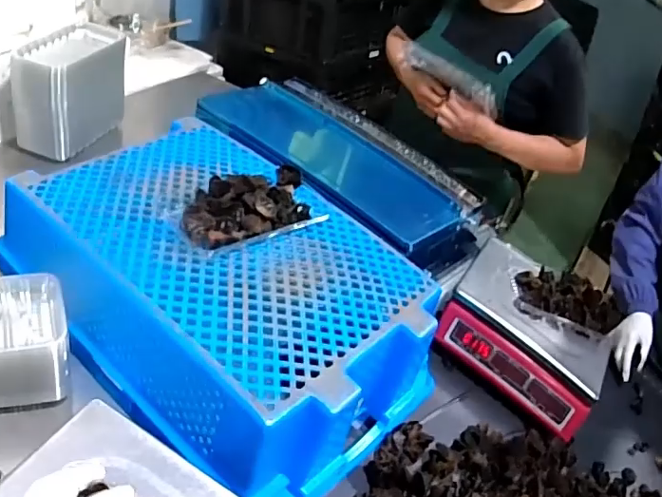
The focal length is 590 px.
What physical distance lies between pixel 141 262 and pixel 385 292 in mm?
306

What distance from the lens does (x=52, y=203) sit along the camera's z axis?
70.3cm

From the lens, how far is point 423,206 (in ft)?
3.11

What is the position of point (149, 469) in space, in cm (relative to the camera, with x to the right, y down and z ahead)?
(-17.0, 21.6, 51.9)

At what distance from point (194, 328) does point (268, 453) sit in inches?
6.03

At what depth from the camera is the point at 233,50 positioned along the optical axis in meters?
1.67

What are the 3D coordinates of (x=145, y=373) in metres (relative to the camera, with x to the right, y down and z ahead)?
(-0.217, 0.147, 0.647)

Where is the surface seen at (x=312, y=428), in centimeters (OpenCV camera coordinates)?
(-1.4, 18.0, 58.1)

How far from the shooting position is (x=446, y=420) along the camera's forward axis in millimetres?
838

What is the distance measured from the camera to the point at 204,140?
2.987ft

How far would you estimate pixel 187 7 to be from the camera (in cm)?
183.9

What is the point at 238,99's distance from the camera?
1097 millimetres

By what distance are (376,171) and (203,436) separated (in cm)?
55.4

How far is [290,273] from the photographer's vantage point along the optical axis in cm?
71.4

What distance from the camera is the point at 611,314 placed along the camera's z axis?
3.109ft
